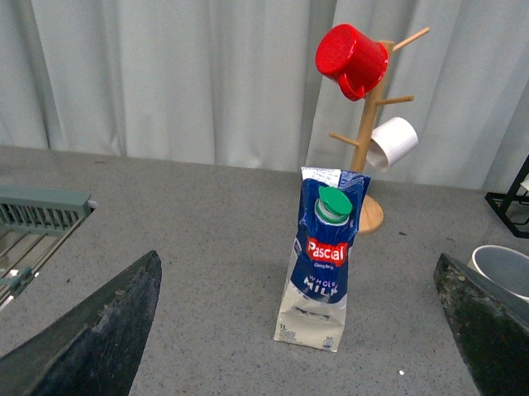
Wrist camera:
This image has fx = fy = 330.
i need the depth for the glossy red cup at pixel (351,59)
Measure in inches. Number only. Answer: 15.5
narrower than 7 inches, the glossy red cup at pixel (351,59)? Answer: yep
